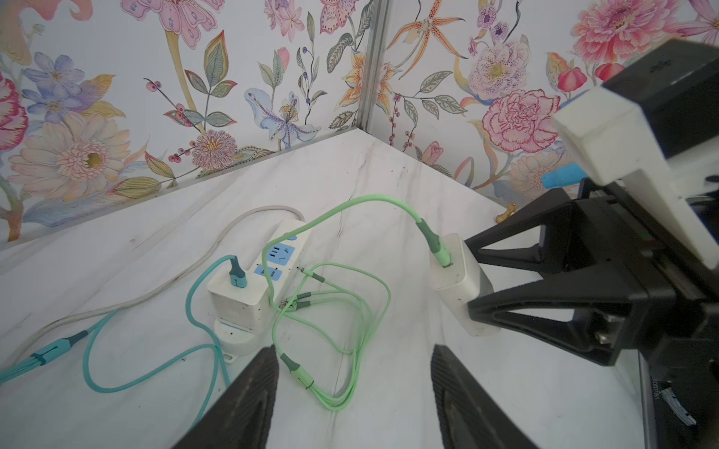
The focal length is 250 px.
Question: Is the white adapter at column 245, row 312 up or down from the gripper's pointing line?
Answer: down

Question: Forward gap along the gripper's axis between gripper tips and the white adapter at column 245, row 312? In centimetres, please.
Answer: 12.0 centimetres

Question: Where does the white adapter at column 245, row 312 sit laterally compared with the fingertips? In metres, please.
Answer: left by 0.108 metres

